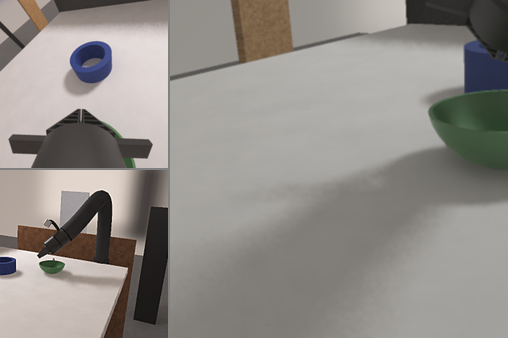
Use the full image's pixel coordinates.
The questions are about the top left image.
Input: What about the roll of tape, within 0.1 m of the jaw tips?
Output: No.
